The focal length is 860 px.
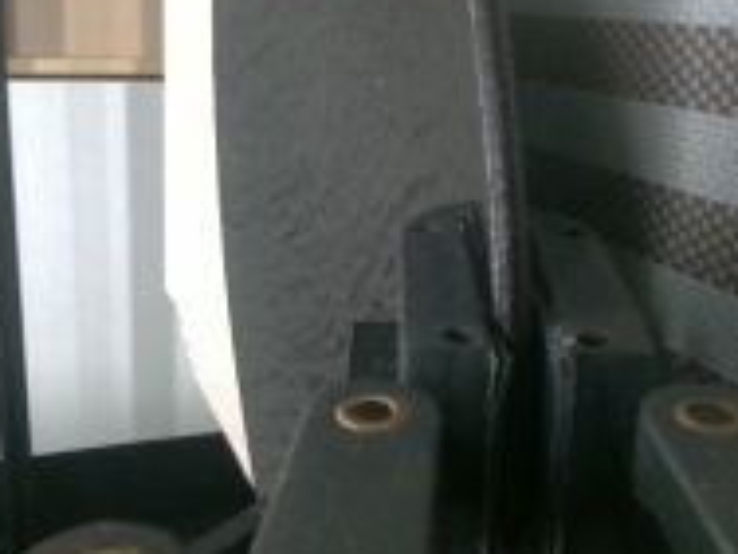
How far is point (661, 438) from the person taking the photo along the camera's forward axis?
70mm

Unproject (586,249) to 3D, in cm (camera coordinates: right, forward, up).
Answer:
(2.9, 11.3, 0.4)

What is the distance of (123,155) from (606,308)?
140.9 centimetres

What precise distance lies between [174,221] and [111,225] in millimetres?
1056

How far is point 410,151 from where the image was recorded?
0.147m

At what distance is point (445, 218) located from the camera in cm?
11.3

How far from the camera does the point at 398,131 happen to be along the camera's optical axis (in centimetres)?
15.3

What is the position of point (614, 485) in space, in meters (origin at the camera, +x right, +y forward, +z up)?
(0.023, 0.079, -0.019)

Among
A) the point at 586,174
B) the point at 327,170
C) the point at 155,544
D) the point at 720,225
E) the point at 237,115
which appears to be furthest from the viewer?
the point at 237,115

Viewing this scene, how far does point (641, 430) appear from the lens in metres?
0.073

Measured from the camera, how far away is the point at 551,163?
0.148 metres

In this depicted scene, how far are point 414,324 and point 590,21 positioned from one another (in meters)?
0.074

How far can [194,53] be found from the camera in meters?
0.374

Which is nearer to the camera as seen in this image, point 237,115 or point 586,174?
point 586,174

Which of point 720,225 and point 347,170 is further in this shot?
point 347,170

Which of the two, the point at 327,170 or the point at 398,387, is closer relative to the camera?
the point at 398,387

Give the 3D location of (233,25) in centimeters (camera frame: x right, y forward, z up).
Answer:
(-3.6, 22.7, 6.8)

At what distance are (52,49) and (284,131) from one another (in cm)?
126.6

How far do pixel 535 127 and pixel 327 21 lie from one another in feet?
0.179

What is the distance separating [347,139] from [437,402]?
0.344 feet

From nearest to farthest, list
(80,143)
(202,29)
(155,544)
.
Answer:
(155,544)
(202,29)
(80,143)

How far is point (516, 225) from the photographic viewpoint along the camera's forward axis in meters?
0.087

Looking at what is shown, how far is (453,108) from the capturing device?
0.121m
